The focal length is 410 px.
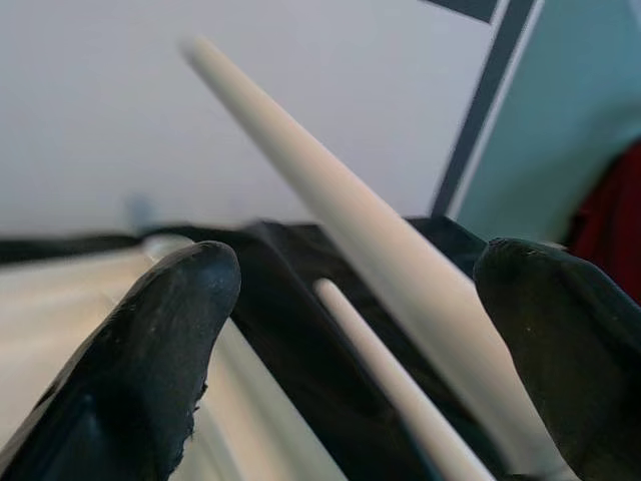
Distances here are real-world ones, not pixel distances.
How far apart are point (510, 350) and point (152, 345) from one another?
0.071 m

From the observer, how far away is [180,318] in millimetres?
70

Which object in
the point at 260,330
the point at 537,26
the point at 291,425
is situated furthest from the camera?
the point at 537,26

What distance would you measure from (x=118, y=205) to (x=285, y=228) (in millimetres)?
229

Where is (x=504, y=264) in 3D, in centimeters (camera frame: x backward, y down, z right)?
(-9.1, 0.5, 4.0)

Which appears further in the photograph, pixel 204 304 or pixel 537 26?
pixel 537 26

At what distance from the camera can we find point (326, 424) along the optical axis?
11.65 inches

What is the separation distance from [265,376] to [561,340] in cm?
28.2

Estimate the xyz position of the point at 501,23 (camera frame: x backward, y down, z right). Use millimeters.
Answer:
(-723, -387, 317)

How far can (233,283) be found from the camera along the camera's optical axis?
9.9 cm

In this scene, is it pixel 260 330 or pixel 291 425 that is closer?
pixel 291 425

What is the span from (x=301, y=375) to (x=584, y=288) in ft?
0.949

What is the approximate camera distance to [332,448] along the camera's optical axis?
27.9 cm

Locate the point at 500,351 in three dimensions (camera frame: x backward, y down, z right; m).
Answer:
(-0.095, 0.026, 0.041)

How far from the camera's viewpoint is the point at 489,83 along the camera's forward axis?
777mm

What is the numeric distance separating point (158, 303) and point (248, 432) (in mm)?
238

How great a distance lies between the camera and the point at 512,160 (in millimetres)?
920

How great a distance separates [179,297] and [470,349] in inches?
2.72

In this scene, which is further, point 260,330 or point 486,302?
point 260,330

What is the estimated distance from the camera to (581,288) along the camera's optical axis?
70mm

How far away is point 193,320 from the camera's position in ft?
0.249

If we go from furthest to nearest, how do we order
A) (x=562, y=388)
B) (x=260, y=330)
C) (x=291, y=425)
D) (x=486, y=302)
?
(x=260, y=330) > (x=291, y=425) > (x=486, y=302) > (x=562, y=388)

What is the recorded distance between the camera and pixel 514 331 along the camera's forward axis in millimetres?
86
